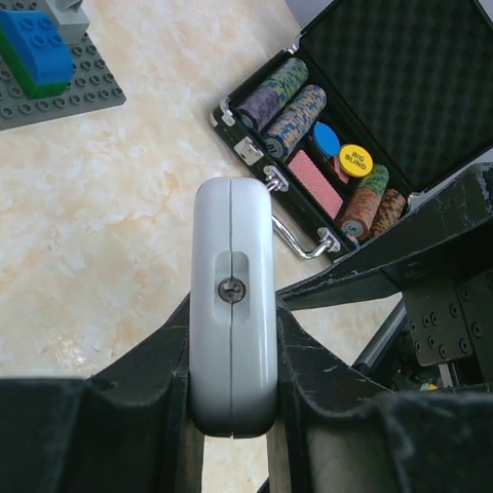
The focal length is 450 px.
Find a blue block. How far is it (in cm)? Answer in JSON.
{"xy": [37, 43], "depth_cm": 33.9}
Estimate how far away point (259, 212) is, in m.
0.090
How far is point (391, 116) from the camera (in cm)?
64.5
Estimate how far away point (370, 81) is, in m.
0.630
